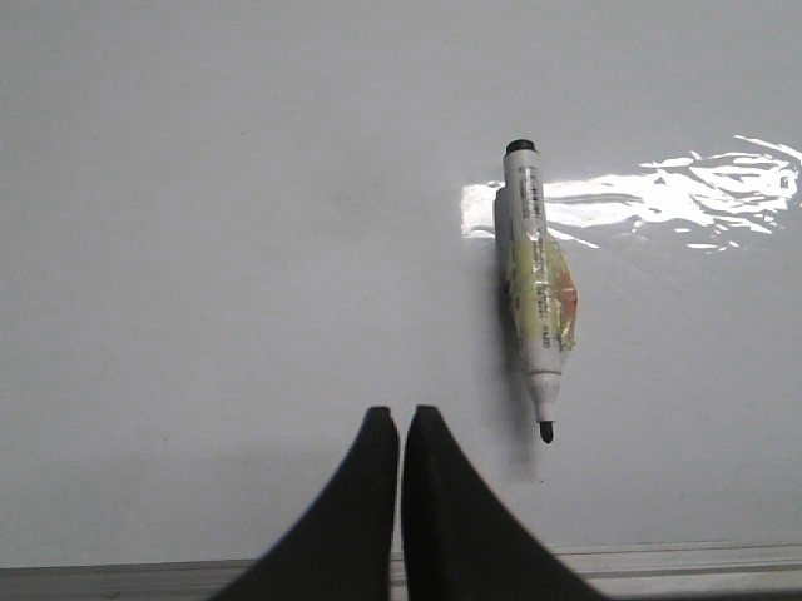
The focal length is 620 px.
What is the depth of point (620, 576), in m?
0.23
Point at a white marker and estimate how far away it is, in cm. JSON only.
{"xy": [538, 294], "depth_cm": 25.0}
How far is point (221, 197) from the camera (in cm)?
29.8
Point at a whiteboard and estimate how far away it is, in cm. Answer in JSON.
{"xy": [227, 226], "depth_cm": 29.3}
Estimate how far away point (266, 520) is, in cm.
24.7
